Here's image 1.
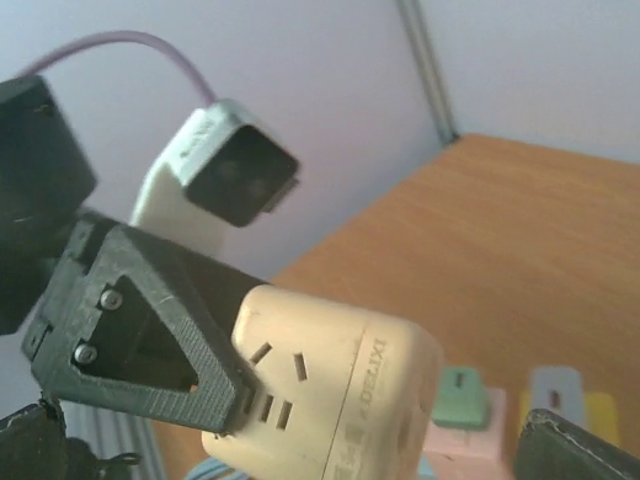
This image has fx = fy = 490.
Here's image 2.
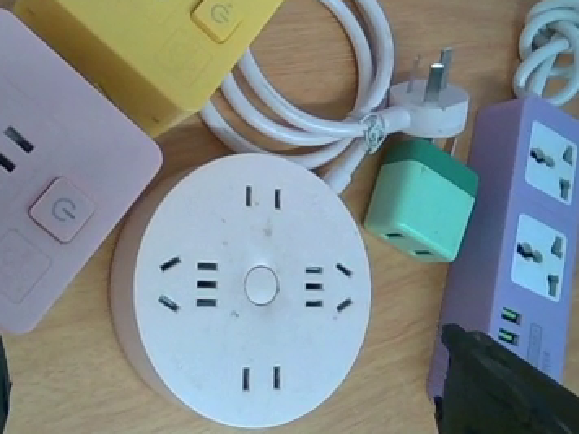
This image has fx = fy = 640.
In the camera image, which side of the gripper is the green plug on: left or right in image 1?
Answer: right
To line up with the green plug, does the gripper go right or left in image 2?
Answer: right
